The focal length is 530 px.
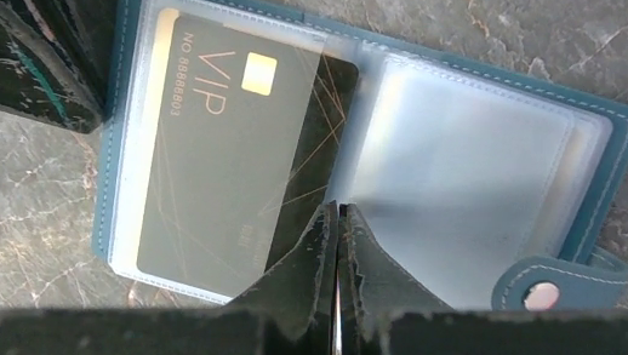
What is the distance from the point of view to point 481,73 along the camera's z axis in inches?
5.70

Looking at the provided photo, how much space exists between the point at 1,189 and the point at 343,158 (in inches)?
5.51

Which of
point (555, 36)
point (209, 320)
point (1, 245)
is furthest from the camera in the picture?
point (1, 245)

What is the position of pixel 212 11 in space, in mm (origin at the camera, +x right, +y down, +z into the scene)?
(-28, -47, 148)

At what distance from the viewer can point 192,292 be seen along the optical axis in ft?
0.57

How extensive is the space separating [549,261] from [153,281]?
4.78 inches

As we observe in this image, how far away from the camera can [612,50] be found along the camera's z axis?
5.35 inches

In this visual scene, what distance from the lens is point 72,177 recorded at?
0.20 m

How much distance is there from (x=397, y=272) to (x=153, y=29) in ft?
0.35

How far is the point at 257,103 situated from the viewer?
0.488 feet

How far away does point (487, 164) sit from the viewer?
14.2 cm

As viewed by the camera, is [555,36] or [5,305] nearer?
[555,36]

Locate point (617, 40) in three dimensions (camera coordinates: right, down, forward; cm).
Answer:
(8.2, -3.7, 13.5)

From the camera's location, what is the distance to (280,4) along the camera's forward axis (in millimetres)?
156

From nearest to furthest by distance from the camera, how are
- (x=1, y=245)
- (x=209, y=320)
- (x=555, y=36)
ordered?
(x=209, y=320) → (x=555, y=36) → (x=1, y=245)

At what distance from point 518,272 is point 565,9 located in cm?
7.2

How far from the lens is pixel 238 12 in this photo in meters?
0.15

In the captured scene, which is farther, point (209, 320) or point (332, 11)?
point (332, 11)

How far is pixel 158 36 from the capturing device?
153mm

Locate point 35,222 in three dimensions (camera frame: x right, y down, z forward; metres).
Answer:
(-0.106, 0.017, 0.208)

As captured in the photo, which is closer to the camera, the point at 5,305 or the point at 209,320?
the point at 209,320

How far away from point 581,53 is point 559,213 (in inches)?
1.76

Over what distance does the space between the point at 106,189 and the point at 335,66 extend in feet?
0.32
